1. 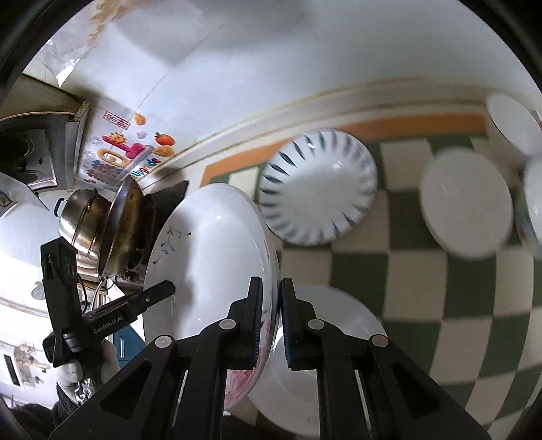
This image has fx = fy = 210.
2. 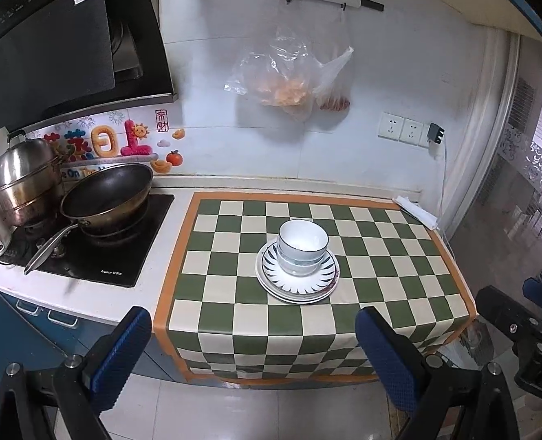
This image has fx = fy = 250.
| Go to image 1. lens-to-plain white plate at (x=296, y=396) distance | 20.0 cm |
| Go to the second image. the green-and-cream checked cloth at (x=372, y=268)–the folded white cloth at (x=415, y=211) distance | 38.0 cm |
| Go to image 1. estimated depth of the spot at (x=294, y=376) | 21.4 cm |
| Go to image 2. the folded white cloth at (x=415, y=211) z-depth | 84.5 cm |
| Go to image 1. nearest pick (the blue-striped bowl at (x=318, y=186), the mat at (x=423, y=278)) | the mat |
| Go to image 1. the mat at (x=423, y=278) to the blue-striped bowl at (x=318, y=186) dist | 18.8 cm |
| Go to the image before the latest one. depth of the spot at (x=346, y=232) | 24.7 cm |
